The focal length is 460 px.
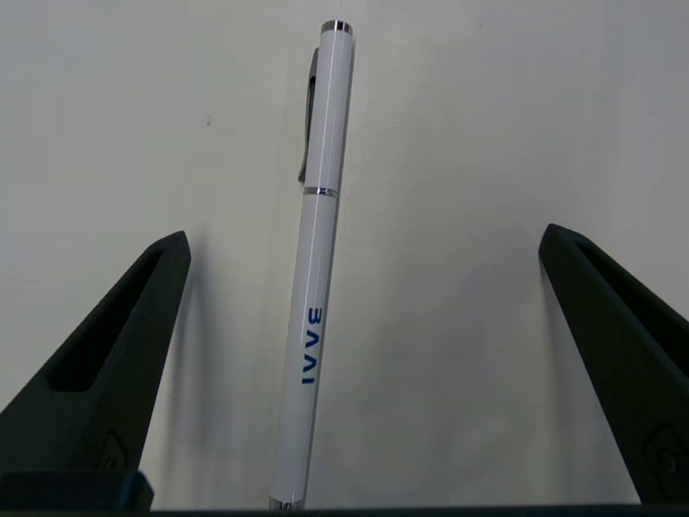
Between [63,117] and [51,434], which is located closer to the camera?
[51,434]

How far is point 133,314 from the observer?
0.09 meters

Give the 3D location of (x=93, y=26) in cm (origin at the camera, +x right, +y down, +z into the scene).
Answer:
(-7.7, -7.2, 14.1)

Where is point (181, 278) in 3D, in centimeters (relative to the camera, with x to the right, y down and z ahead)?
(-4.1, 0.5, 11.5)

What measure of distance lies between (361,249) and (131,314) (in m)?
0.07

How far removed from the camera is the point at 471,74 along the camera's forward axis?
0.13 metres

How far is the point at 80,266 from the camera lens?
5.40 inches

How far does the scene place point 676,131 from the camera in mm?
129

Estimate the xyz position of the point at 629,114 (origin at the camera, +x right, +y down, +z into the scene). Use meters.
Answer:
(0.079, -0.040, 0.130)

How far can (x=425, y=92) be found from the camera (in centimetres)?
13.4

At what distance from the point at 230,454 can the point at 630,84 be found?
6.06 inches

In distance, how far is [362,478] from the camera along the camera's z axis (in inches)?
5.07

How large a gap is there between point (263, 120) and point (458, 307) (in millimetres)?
78

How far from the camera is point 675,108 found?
12.9cm

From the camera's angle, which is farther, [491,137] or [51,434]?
[491,137]

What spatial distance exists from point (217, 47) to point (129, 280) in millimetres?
80

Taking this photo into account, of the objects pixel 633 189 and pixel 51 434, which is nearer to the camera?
pixel 51 434

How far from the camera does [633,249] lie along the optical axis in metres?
0.13

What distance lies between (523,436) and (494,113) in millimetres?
90

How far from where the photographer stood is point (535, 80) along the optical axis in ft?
0.43
